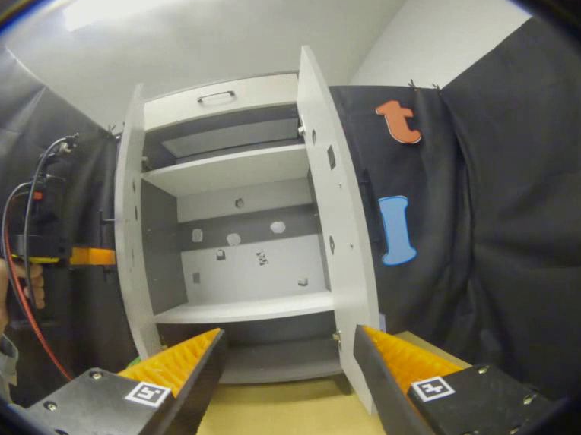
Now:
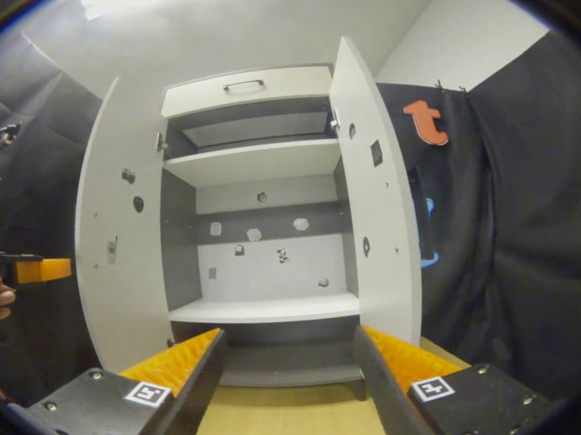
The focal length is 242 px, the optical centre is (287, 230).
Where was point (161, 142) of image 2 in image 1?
[142, 154]
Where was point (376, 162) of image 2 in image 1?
[331, 166]
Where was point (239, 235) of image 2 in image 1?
[219, 240]
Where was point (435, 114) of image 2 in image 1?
[407, 113]
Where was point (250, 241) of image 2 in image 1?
[230, 246]
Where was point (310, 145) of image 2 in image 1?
[281, 151]
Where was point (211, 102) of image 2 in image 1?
[186, 114]
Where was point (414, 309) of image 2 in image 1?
[371, 300]
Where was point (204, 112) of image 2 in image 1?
[180, 124]
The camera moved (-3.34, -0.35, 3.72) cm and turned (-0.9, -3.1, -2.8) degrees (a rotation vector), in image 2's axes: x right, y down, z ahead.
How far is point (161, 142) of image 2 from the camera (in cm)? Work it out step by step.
Same point in image 1: (142, 154)
Lens distortion: too large to triangulate
Depth by eye ≈ 53.4 cm
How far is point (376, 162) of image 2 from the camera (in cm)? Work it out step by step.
Same point in image 1: (331, 166)
Lens distortion: too large to triangulate
Depth by eye ≈ 33.4 cm
